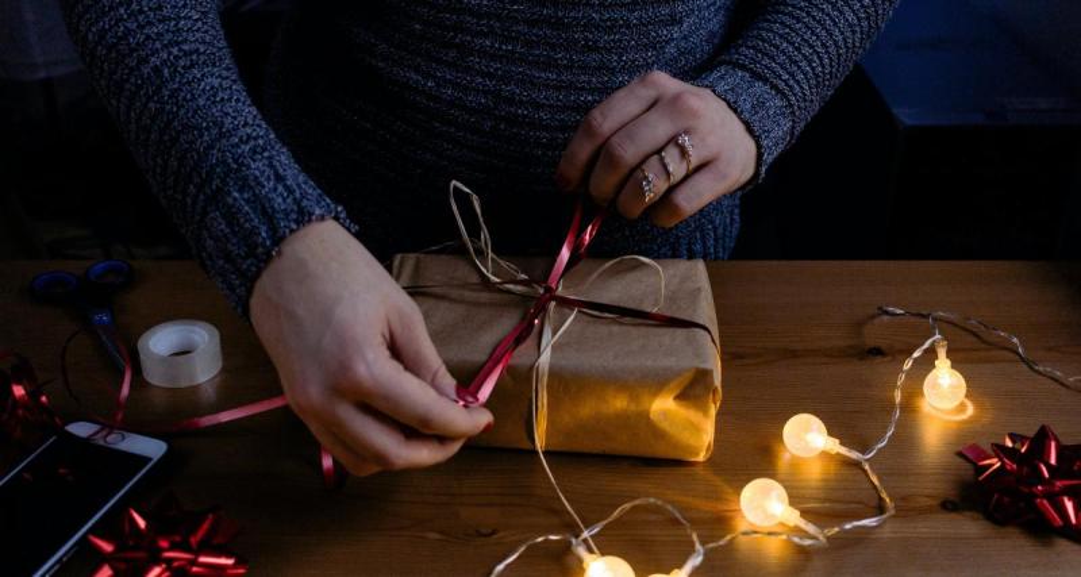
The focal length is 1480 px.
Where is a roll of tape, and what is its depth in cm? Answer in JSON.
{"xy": [180, 353], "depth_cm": 94.1}
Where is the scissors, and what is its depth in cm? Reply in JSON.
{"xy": [88, 297], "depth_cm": 99.4}
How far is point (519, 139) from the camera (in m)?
0.989
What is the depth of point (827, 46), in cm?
99.0
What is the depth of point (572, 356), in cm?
84.0
